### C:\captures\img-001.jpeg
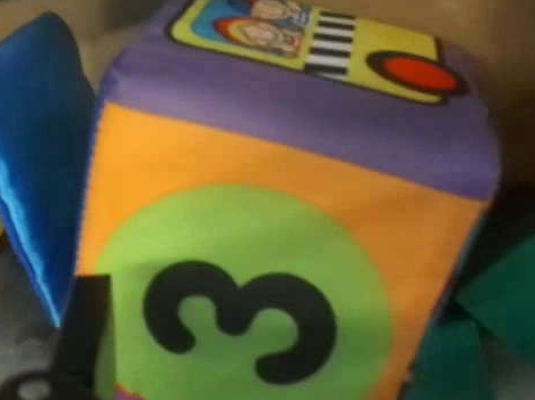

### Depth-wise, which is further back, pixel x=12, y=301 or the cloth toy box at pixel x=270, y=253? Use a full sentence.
Of pixel x=12, y=301 and the cloth toy box at pixel x=270, y=253, the one farther from the camera is pixel x=12, y=301.

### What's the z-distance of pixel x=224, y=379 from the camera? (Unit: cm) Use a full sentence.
By my estimate, pixel x=224, y=379 is 18 cm from the camera.

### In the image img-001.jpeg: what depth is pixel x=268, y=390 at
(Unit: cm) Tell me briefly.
Pixel x=268, y=390 appears at a camera distance of 18 cm.

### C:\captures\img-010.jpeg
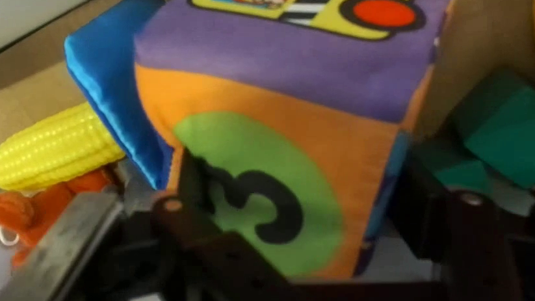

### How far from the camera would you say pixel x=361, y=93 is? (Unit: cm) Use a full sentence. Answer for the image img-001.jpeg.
Relative to the camera, pixel x=361, y=93 sits at a depth of 18 cm.

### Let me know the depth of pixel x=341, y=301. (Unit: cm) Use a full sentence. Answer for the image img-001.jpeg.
Relative to the camera, pixel x=341, y=301 sits at a depth of 17 cm.

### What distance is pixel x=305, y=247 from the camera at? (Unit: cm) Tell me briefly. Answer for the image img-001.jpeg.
From the lens, pixel x=305, y=247 is about 17 cm away.

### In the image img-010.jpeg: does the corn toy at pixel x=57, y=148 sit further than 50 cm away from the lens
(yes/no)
no

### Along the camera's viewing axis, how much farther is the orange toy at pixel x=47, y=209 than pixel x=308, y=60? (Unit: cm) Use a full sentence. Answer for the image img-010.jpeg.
Depth-wise, the orange toy at pixel x=47, y=209 exceeds pixel x=308, y=60 by 11 cm.

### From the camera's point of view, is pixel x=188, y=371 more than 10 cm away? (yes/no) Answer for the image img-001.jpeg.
yes

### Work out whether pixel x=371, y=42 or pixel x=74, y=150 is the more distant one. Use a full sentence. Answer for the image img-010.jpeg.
Between pixel x=371, y=42 and pixel x=74, y=150, the greater distance from the camera belongs to pixel x=74, y=150.

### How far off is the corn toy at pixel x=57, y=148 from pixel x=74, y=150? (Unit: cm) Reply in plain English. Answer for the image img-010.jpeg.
Straight-line distance, pixel x=74, y=150 to the corn toy at pixel x=57, y=148: 1 cm.

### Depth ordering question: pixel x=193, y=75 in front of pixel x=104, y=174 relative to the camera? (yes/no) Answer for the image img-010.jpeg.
yes

